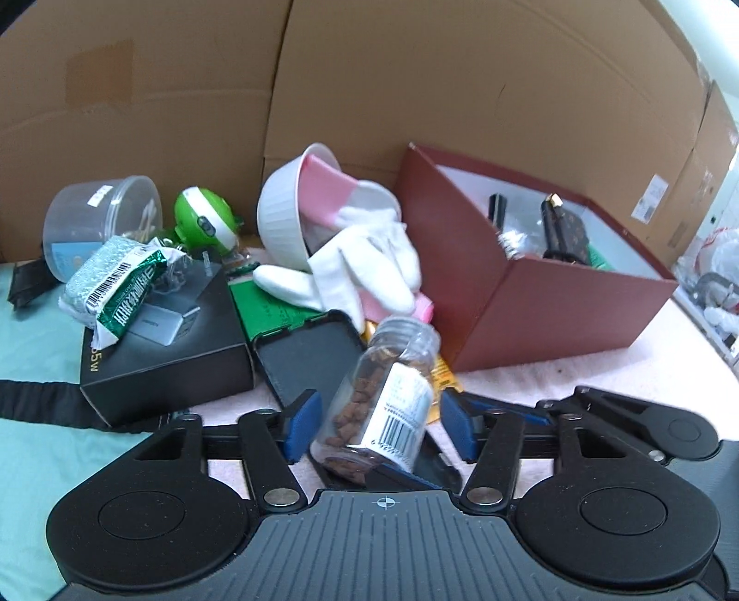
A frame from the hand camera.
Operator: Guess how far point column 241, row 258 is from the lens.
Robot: 27 centimetres.
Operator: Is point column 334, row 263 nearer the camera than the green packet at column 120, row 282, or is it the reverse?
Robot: The green packet at column 120, row 282.
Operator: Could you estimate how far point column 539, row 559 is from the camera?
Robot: 4 centimetres.
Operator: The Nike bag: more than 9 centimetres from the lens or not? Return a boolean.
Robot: I can't find the Nike bag in this picture.
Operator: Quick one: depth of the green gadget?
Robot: 21 centimetres.
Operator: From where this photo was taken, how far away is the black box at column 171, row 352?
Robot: 15 centimetres.
